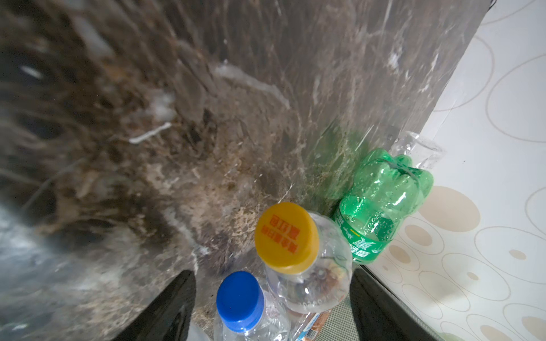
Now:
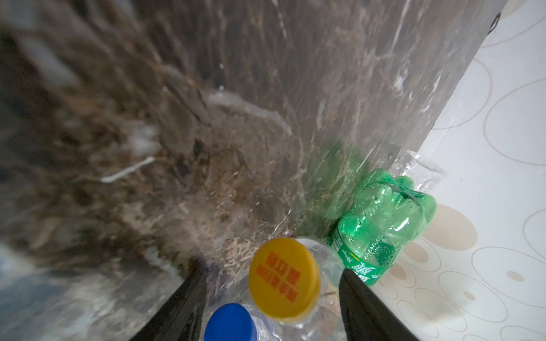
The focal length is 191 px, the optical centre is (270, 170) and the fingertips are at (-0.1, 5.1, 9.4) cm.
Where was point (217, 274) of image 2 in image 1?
[226, 242]
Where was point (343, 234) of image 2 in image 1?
[345, 215]
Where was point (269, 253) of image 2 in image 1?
[272, 215]
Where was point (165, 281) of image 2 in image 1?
[181, 242]
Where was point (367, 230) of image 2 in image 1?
[367, 209]
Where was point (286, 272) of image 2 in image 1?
[287, 229]
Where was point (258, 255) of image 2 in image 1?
[262, 218]
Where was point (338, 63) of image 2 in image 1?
[330, 40]
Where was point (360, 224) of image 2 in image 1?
[360, 204]
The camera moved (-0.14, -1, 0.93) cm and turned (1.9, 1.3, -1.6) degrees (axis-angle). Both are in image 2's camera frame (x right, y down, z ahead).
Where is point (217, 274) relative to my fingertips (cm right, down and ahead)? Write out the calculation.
Match in image 1: (226, 242)
Lens distortion: small
Without the rotation = (226, 242) rotated by (-1.9, -1.3, 1.6) degrees = (219, 248)
Disparity in y = 248 - 274 = -26 px
Pixels from centre = 248 - 170 = 78 px
Depth = (focal length * move down - pixels from centre * move ahead) / disparity = (191 * (-1) - 78 * 0.93) / (-26) = (-191 - 72.54) / (-26) = -263.54 / (-26) = 10.1 cm
Right of the camera ≈ -2.9 cm
Down from the camera ≈ 5.1 cm
From the fingertips = (right, down, depth) - fingertips = (-2.9, 5.1, 10.1) - (-0.1, 5.1, 9.4) = (-2.8, 0.0, 0.7) cm
Between the fingers? maybe
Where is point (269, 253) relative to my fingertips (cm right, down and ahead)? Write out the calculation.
Match in image 1: (272, 215)
Lens distortion: small
Without the rotation = (272, 215) rotated by (-1.9, -1.3, 1.6) degrees = (266, 222)
Disparity in y = 222 - 253 = -31 px
Pixels from centre = 222 - 170 = 52 px
Depth = (focal length * move down - pixels from centre * move ahead) / disparity = (191 * (-1) - 52 * 0.93) / (-31) = (-191 - 48.36) / (-31) = -239.36 / (-31) = 7.7 cm
Right of the camera ≈ -0.1 cm
Down from the camera ≈ 3.1 cm
From the fingertips = (right, down, depth) - fingertips = (-0.1, 3.1, 7.7) - (-0.1, 5.1, 9.4) = (0.0, -2.0, -1.7) cm
Between the fingers? no
